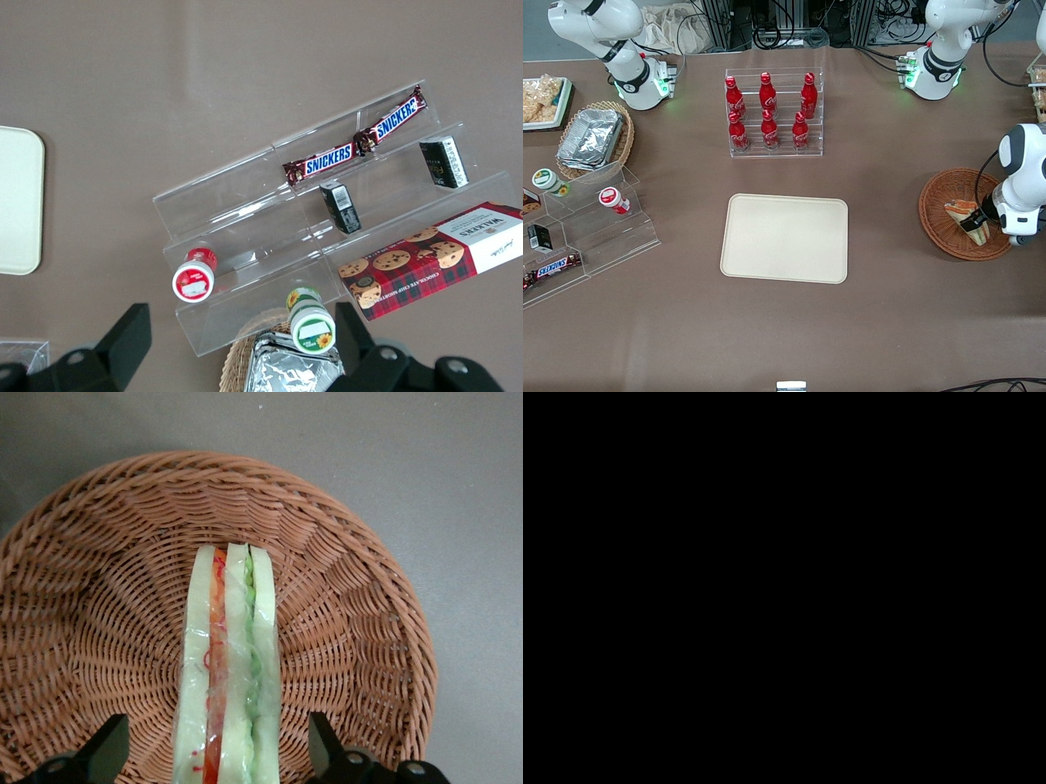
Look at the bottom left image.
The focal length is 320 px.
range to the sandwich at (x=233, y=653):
6.0 in
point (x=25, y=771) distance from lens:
8.5 in
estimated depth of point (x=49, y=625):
8.8 in
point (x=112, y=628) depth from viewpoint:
9.2 in
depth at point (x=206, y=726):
5.3 in
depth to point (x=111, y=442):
8.8 in
